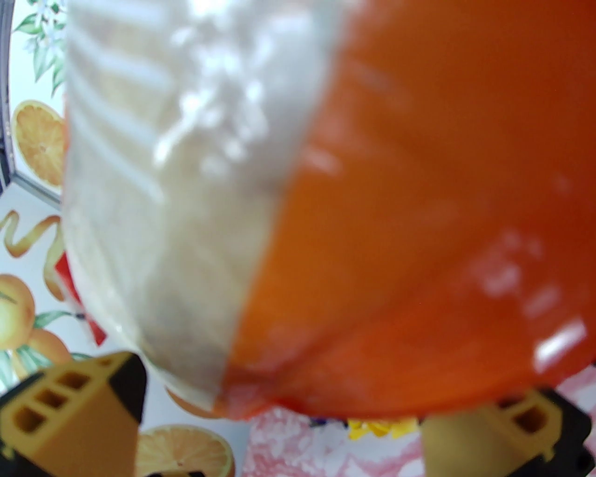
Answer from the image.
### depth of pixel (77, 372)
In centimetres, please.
That's 6.9 cm.

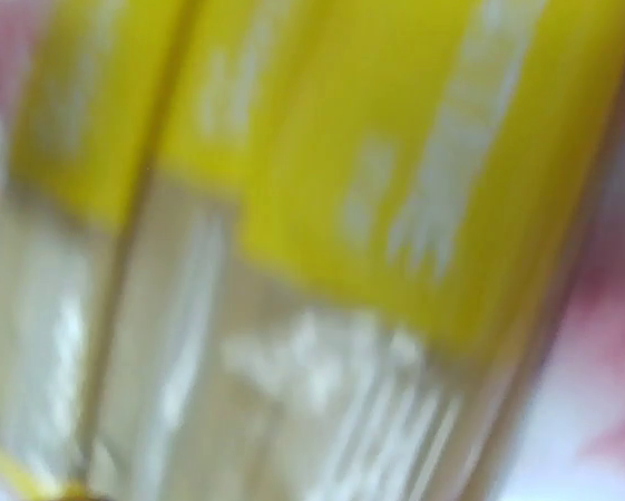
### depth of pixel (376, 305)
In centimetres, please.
That's 17.4 cm.

